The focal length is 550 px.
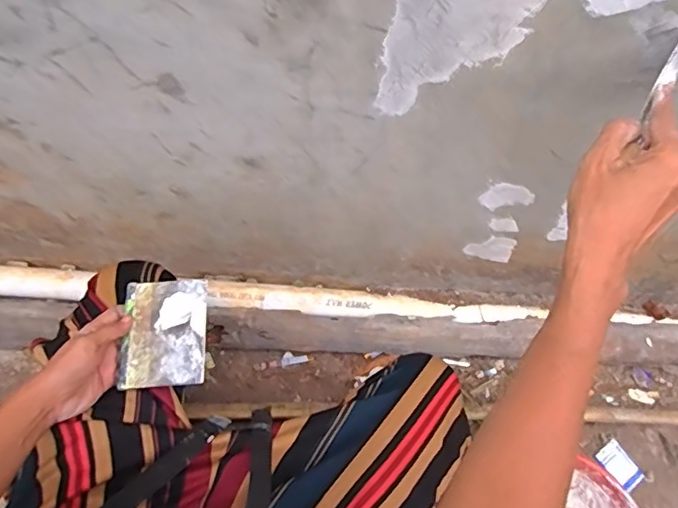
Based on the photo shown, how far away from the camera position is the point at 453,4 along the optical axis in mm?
396

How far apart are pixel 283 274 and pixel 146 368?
0.980 ft

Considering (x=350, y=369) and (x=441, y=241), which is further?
(x=350, y=369)

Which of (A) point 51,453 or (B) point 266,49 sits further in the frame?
(A) point 51,453

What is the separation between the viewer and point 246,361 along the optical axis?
0.858 m

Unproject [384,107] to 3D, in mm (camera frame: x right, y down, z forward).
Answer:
(41, -133, 495)

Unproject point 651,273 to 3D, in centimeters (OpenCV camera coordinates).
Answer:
(43.1, 2.6, 75.3)

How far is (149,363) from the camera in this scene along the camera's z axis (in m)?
0.579

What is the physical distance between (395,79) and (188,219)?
0.356 meters

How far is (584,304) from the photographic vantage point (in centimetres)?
35.1

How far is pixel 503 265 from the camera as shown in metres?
0.770

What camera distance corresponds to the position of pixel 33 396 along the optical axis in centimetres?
51.1

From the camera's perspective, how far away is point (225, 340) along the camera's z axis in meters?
0.830

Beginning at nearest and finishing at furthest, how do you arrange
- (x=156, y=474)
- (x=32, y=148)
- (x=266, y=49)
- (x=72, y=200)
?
(x=266, y=49) → (x=156, y=474) → (x=32, y=148) → (x=72, y=200)

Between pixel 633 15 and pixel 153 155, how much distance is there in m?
0.457

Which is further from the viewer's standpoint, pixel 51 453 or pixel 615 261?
pixel 51 453

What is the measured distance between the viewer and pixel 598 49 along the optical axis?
1.390 ft

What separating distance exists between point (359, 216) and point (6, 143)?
1.298 ft

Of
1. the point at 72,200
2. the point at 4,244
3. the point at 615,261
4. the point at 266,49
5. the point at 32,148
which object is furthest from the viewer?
the point at 4,244

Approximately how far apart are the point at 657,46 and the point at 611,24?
46 millimetres

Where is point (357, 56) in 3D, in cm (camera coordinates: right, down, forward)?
(1.5, -16.0, 44.3)

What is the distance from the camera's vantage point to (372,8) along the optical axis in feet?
1.323

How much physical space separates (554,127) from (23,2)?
45.7cm
